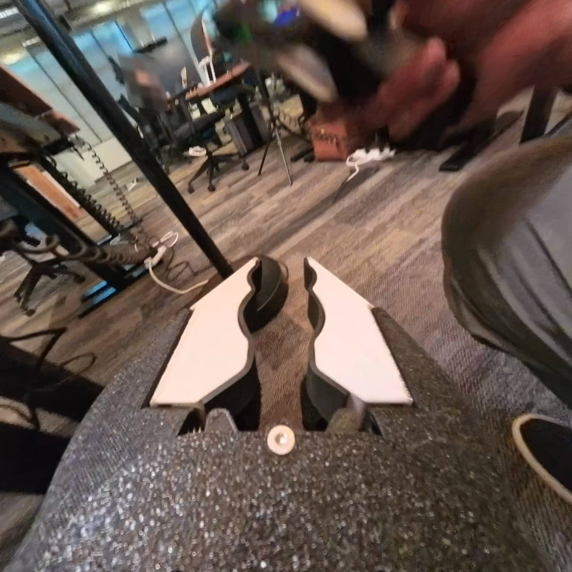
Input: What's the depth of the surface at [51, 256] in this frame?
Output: approx. 2.41 m
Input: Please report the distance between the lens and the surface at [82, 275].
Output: approx. 1.89 m
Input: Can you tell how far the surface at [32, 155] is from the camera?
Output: approx. 1.53 m
